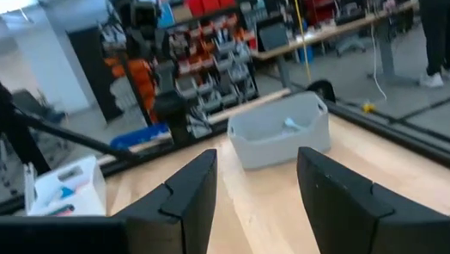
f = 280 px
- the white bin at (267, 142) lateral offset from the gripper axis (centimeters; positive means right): 5.9
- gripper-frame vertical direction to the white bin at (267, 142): down
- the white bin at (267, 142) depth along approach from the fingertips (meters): 0.370
